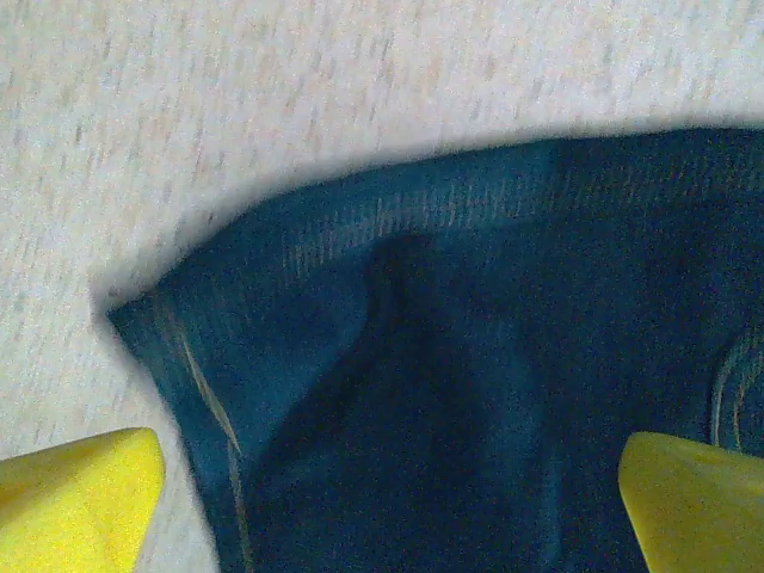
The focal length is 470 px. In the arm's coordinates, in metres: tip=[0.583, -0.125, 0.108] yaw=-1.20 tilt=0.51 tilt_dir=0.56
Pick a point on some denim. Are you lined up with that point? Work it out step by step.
Denim: pixel (407, 364)
Going straight down, the gripper lands at: (412, 383)
Offset right in the image ≈ -0.002 m
Offset up in the image ≈ 0.006 m
Image right, in the arm's axes = (cos(yaw), sin(yaw)) = (cos(-1.20), sin(-1.20)) = (0.362, -0.932)
Image up, in the arm's axes = (-sin(yaw), cos(yaw)) = (0.932, 0.362)
Move = offset right × image right + offset up × image up = -0.002 × (0.362, -0.932) + 0.006 × (0.932, 0.362) = (0.005, 0.004) m
New position = tip + move = (0.583, -0.125) + (0.005, 0.004) = (0.588, -0.121) m
Distance to move = √(0.005² + 0.004²) = 0.006 m
Lined up (within 0.02 m)? 0.006 < 0.02, so yes
